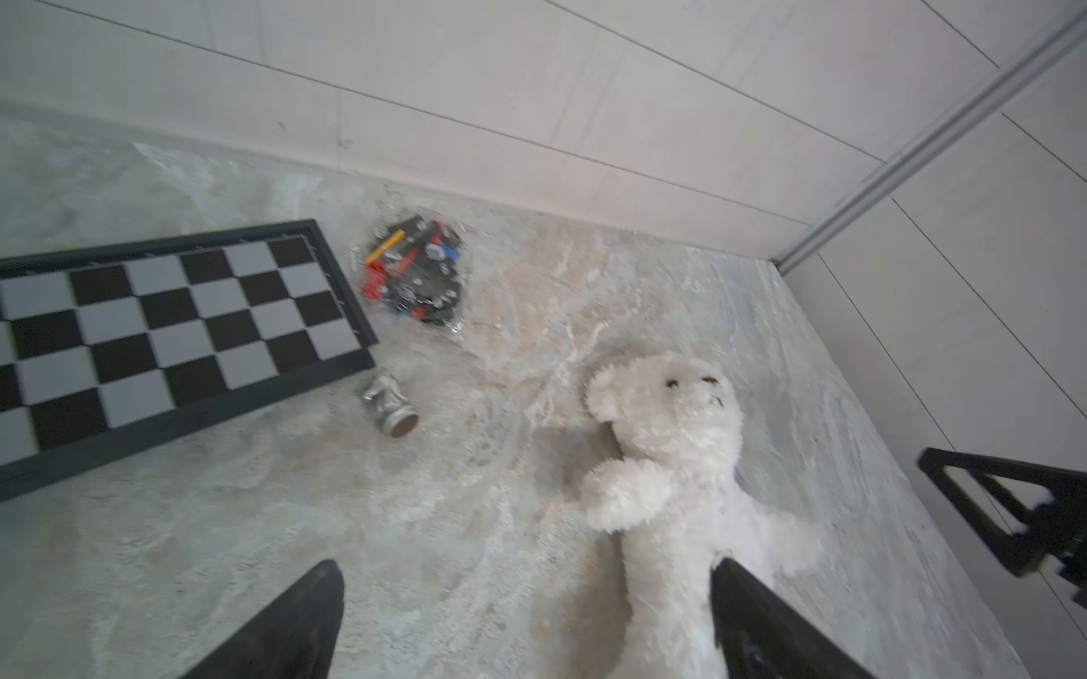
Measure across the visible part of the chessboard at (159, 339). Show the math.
True size ≈ 12.9 cm
Endpoints: (125, 244), (192, 430)
Size in the image = √((192 − 125)² + (430 − 244)²) = 198 px
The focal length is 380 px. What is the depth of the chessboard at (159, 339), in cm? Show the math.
Depth = focal length × true size / size in the image = 380 × 12.9 / 198 = 24.8 cm
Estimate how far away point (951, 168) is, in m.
0.562
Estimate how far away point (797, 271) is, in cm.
74.3
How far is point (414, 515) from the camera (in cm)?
28.0
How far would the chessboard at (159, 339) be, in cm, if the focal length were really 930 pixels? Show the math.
Depth = focal length × true size / size in the image = 930 × 12.9 / 198 = 60.6 cm
